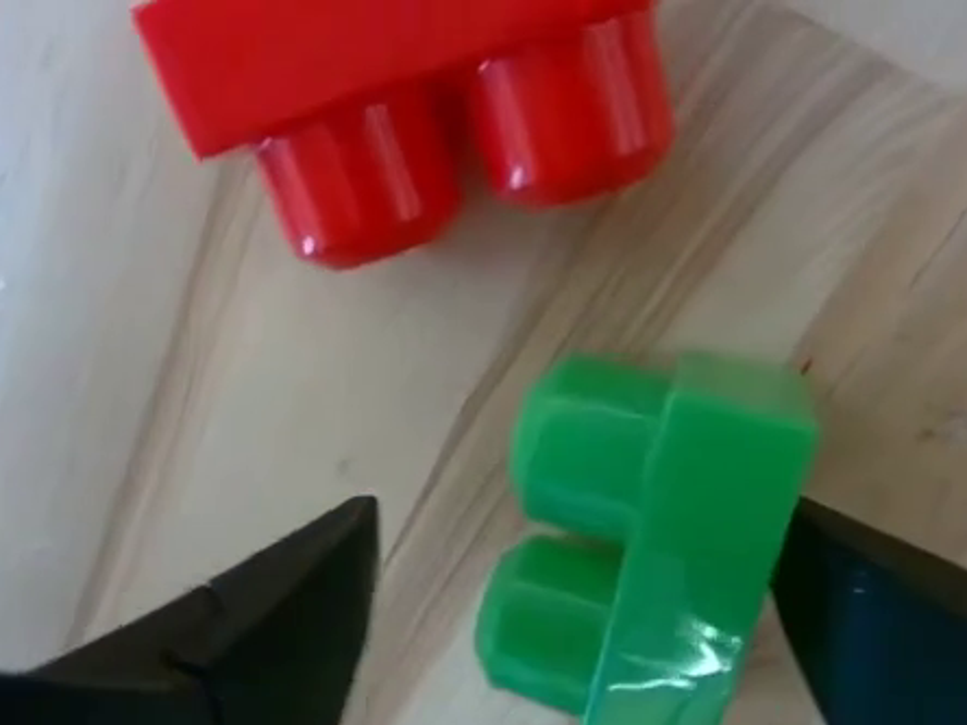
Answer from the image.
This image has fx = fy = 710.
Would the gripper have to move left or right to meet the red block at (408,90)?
Left, judging by the image.
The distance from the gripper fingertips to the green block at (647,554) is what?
Something like 2.1 cm.
